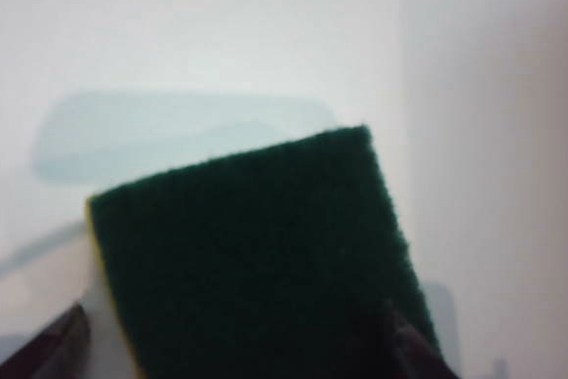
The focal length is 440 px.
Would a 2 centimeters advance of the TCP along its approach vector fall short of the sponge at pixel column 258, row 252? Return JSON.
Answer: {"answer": false}
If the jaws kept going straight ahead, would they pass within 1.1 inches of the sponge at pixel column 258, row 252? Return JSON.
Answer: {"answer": true}
